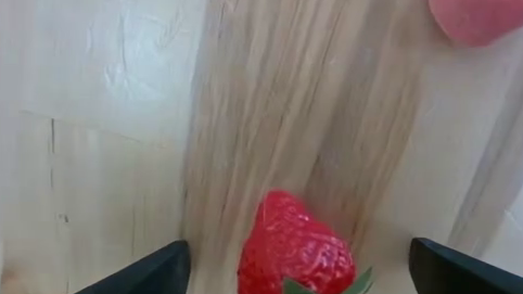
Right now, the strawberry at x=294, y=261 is 1.0 in from the gripper tips.
